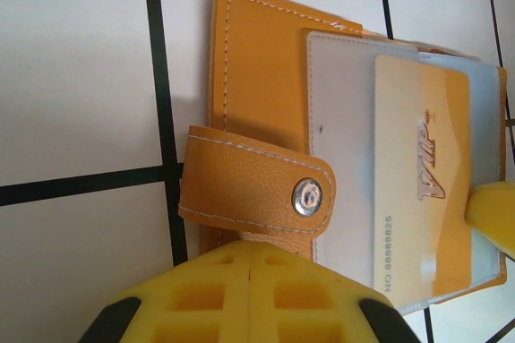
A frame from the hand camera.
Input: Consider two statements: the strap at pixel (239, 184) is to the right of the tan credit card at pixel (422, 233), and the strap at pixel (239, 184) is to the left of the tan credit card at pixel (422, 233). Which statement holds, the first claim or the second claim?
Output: The second claim.
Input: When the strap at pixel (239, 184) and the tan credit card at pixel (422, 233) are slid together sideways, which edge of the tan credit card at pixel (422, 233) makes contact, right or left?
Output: Left.
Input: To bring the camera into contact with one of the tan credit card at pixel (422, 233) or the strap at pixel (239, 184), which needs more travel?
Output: The tan credit card.
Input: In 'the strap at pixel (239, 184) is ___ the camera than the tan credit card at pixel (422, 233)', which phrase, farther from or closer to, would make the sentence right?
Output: Closer to.
